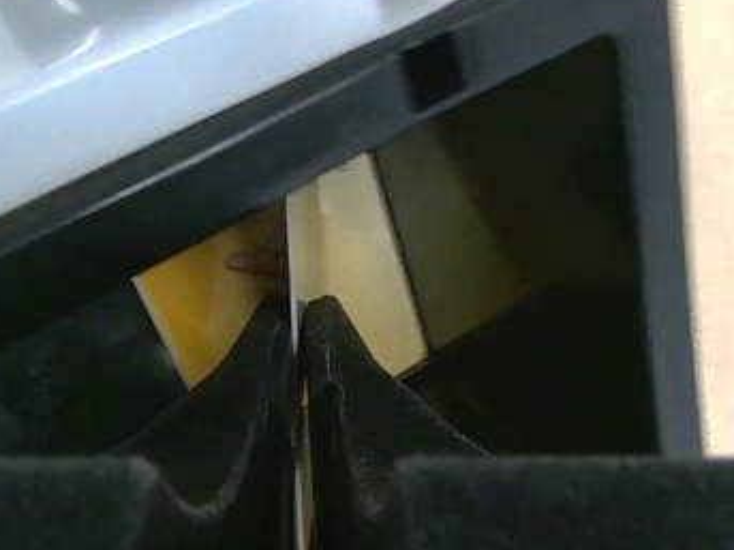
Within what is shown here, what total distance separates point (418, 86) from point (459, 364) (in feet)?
0.38

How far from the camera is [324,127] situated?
0.09 meters

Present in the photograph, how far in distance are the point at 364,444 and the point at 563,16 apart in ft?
0.18

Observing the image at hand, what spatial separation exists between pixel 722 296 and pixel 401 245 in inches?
4.97

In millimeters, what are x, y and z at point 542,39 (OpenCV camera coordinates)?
(20, -27, 97)

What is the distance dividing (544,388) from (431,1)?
96mm

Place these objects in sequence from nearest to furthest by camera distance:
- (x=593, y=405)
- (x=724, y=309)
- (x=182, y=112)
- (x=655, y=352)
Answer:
(x=182, y=112)
(x=655, y=352)
(x=593, y=405)
(x=724, y=309)

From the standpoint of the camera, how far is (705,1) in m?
0.21

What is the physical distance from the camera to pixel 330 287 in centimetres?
18.5

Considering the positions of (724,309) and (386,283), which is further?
(724,309)

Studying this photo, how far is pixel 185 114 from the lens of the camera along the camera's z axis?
0.272 ft

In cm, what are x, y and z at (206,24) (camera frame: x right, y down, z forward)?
(-1.6, -2.5, 8.1)

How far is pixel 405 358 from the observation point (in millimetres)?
207

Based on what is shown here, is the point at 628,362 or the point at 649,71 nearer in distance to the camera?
the point at 649,71

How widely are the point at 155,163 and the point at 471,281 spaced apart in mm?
100

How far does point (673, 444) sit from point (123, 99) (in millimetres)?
108

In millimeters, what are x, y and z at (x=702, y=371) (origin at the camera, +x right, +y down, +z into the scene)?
(106, 30, 276)

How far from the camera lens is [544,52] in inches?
3.86

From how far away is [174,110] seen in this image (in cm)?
8.2

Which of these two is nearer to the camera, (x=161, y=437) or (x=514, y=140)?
(x=161, y=437)

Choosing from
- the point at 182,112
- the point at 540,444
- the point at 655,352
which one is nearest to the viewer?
the point at 182,112

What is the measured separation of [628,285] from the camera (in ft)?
0.42

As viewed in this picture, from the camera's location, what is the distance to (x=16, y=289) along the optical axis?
0.254 feet
